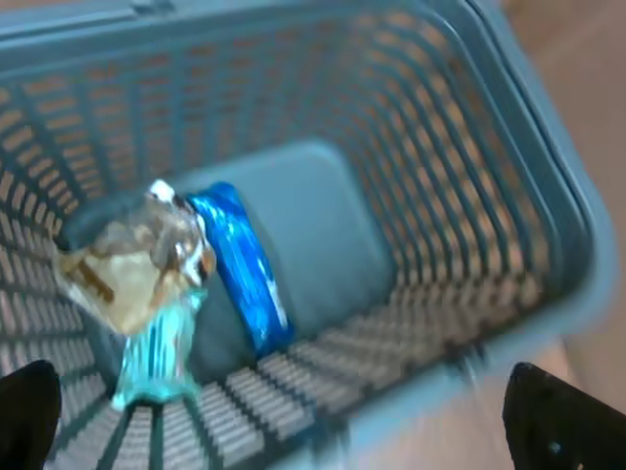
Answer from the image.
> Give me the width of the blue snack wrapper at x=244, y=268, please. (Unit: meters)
approx. 0.055 meters
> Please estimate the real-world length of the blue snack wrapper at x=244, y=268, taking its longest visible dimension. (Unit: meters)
approx. 0.195 meters
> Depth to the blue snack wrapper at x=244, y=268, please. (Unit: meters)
approx. 0.464 meters
